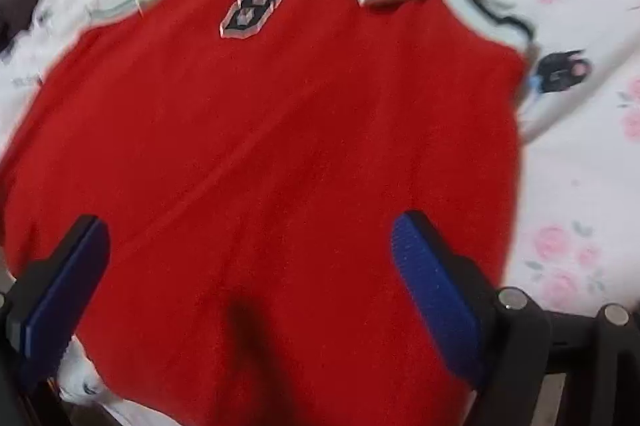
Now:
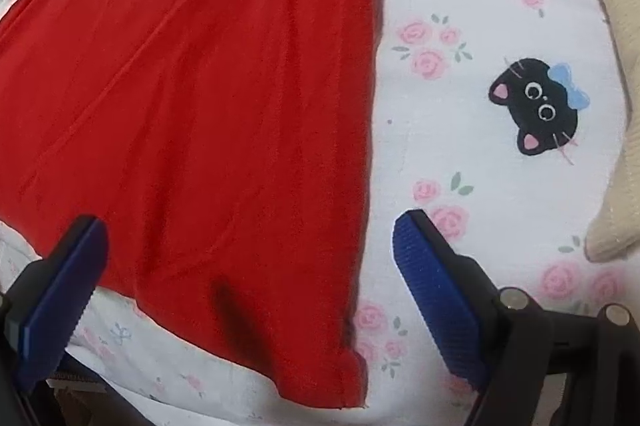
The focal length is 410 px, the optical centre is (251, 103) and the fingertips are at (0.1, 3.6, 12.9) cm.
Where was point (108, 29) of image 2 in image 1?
[179, 128]
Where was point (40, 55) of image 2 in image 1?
[96, 135]
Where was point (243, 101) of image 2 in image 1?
[345, 281]
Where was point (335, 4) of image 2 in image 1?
[472, 175]
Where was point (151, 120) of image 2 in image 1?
[227, 272]
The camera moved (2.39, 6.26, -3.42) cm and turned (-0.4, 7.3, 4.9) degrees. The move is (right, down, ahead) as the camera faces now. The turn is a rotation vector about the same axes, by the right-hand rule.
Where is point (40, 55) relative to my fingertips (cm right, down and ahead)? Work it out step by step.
In image 1: (96, 135)
Lens distortion: too large to triangulate
Depth by eye: about 26.5 cm
Right of the camera: about -15.2 cm
Down from the camera: about -3.5 cm
From the fingertips = (right, down, depth) - fingertips = (-15.2, -3.5, 26.5) - (0.1, 3.6, 12.9) = (-15.3, -7.1, 13.6) cm
If I closed now, would that point be between the fingertips? no
